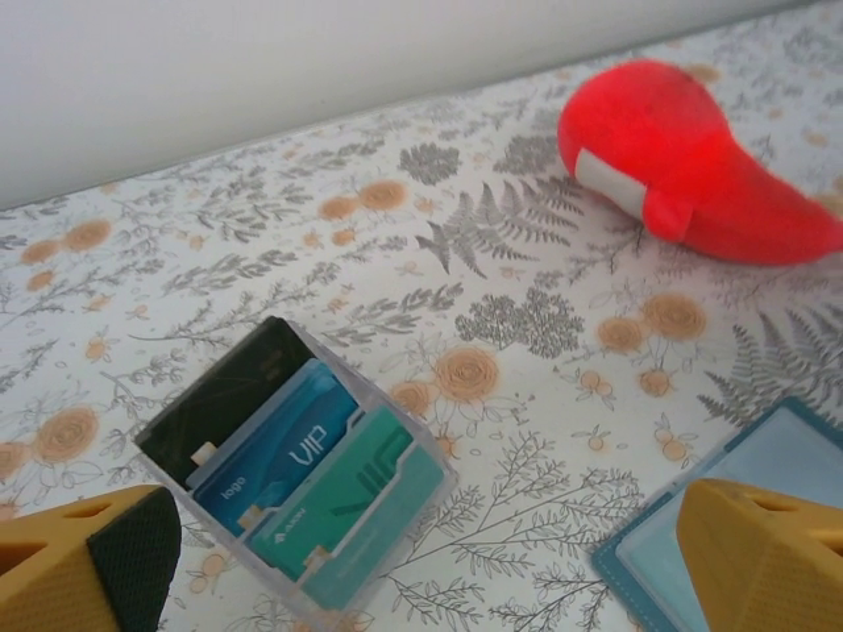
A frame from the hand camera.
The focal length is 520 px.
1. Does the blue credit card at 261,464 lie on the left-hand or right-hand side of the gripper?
left
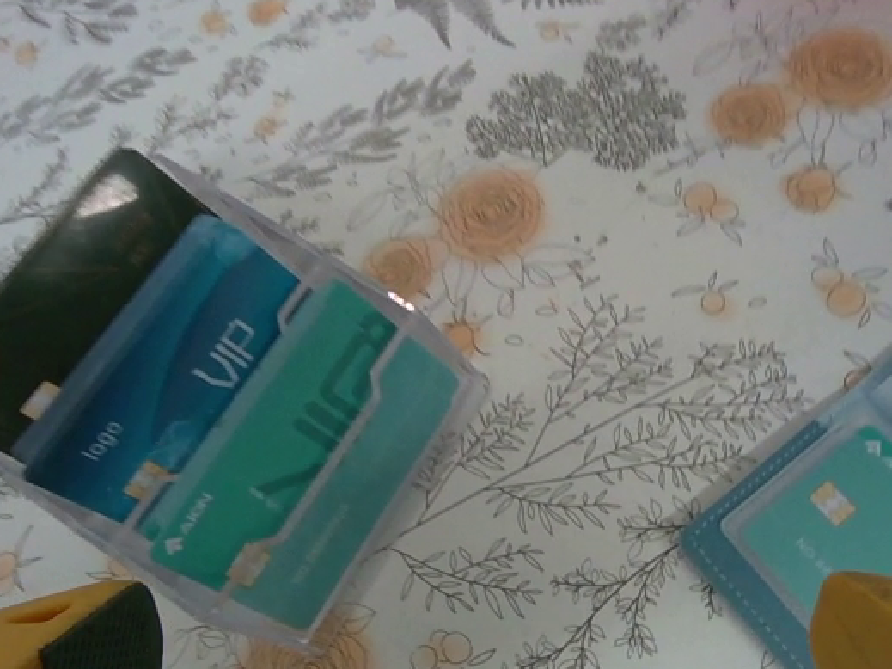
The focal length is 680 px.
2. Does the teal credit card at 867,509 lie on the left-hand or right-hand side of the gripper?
right
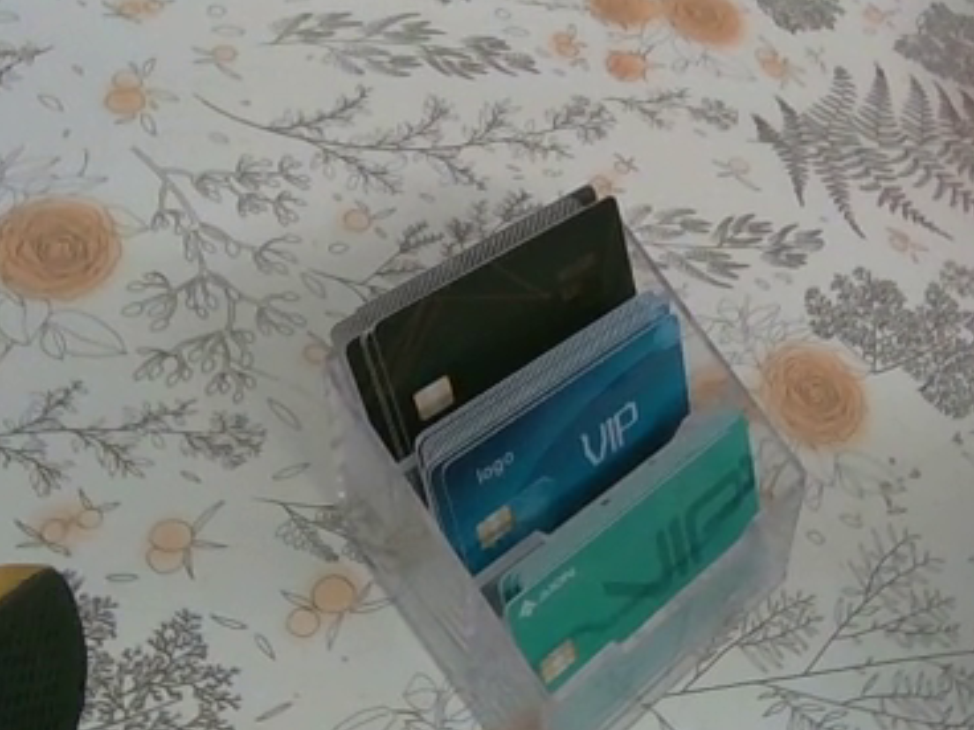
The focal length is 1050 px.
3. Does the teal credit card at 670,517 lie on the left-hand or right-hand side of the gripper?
right
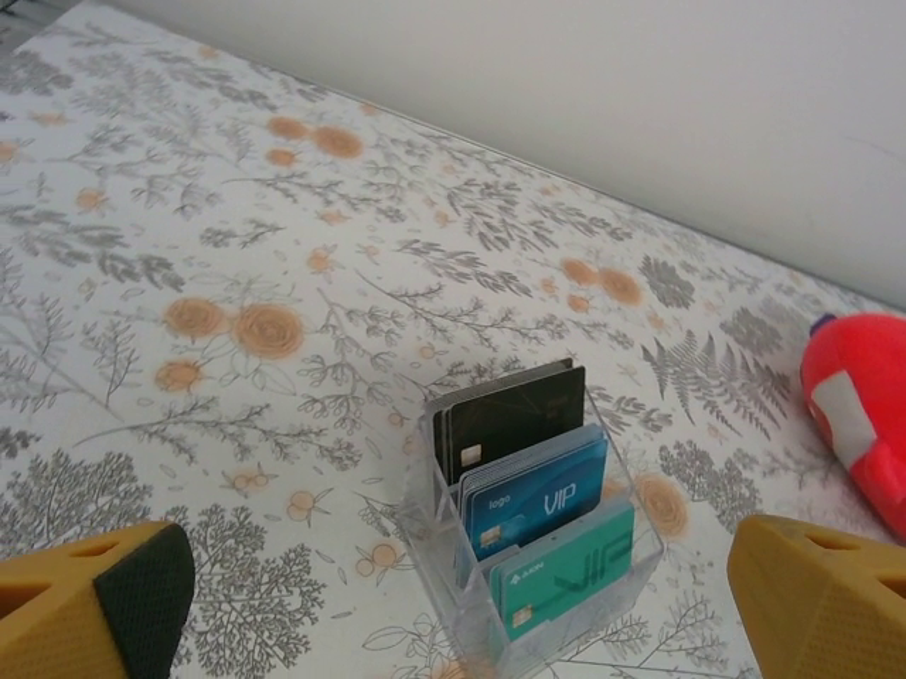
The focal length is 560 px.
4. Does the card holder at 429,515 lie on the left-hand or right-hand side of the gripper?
left
